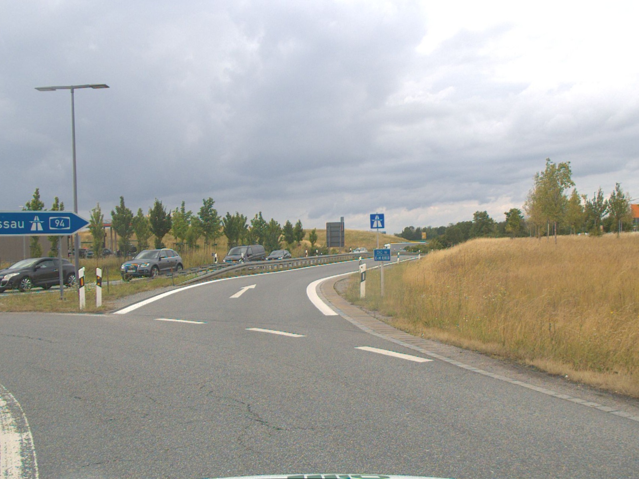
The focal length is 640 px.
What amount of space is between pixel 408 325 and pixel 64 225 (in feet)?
43.6

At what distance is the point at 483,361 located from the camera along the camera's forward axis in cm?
832

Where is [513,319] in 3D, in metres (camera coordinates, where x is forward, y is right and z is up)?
(10.23, 3.05, -1.19)

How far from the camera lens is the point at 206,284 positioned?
2644cm

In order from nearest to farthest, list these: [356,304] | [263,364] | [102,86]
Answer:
1. [263,364]
2. [356,304]
3. [102,86]

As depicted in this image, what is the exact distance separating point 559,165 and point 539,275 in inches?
1047

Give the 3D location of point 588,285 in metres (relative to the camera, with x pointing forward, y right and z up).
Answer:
(14.11, 5.83, -0.95)

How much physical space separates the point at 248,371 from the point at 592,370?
12.9 ft

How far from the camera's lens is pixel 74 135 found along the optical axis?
22.5 meters

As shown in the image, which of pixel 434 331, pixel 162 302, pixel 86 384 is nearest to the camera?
pixel 86 384

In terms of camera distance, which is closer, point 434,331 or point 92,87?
point 434,331

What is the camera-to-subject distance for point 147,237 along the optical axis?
247ft

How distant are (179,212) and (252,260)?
37.0m

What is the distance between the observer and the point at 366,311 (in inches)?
586

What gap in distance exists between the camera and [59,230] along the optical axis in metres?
20.6

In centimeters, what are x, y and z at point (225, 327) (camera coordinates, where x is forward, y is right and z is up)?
(1218, -179, -159)

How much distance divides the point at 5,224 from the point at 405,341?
14.8 meters

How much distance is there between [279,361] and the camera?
27.3 feet

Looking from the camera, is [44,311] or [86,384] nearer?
[86,384]

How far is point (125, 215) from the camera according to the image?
194 feet

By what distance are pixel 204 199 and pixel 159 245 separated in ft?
43.1

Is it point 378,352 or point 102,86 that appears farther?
point 102,86

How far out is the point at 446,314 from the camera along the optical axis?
41.2ft
